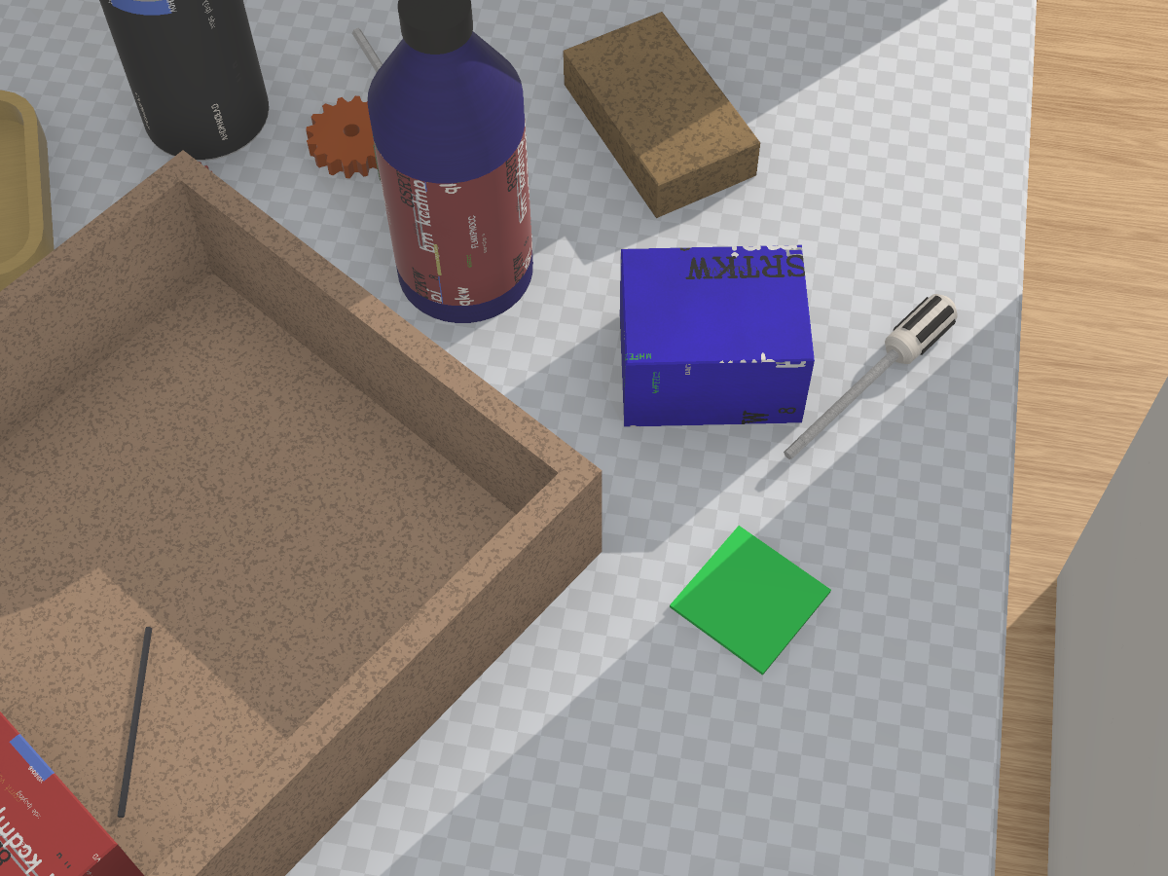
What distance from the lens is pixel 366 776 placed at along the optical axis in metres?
0.682

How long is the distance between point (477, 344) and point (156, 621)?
20.1 cm

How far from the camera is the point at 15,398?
765 millimetres

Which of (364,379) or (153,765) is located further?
(364,379)

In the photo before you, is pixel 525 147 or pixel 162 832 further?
pixel 525 147

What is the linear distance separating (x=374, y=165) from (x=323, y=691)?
0.955ft

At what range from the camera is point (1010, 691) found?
1.590 metres

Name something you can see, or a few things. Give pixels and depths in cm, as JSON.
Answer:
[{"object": "gear", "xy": [343, 138], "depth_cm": 86.1}]

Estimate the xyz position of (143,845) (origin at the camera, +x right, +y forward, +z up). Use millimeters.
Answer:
(-181, 680, -167)

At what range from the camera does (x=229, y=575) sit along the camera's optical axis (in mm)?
742

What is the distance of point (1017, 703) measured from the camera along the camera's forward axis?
5.198 ft

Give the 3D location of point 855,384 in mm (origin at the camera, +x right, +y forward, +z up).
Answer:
(128, 781, 25)

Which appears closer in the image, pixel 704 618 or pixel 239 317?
pixel 704 618

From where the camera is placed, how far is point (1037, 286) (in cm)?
183.0

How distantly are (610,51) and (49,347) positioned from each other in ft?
1.059

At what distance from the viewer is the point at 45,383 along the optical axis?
0.775m

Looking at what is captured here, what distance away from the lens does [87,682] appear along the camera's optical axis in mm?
717

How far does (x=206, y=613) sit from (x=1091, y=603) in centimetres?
97.5
